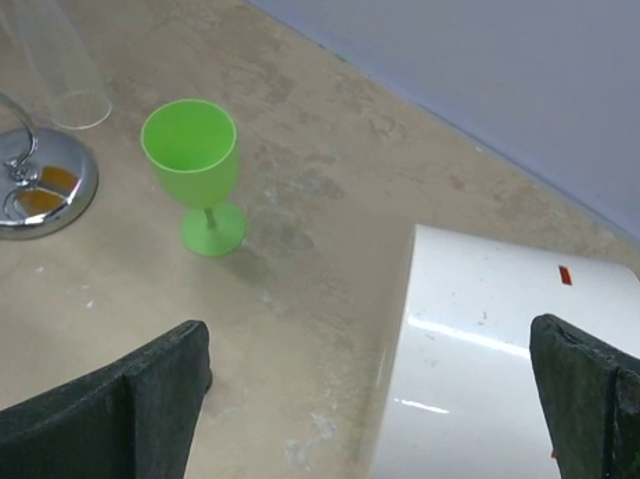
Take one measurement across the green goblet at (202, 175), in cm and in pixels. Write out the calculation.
Physical size ≈ 7.2 cm
Endpoints: (166, 191), (237, 161)
Size in the image = sqrt((237 - 166)^2 + (191 - 161)^2) = 77 px
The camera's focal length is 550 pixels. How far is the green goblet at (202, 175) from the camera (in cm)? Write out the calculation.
Distance from the camera = focal length * physical size / size in the image = 550 * 7.2 / 77 = 51.4 cm
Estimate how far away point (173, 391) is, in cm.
12.5
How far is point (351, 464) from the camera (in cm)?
53.4
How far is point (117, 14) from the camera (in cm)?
77.6
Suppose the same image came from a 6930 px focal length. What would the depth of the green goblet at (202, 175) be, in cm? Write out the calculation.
Distance from the camera = focal length * physical size / size in the image = 6930 * 7.2 / 77 = 648.0 cm
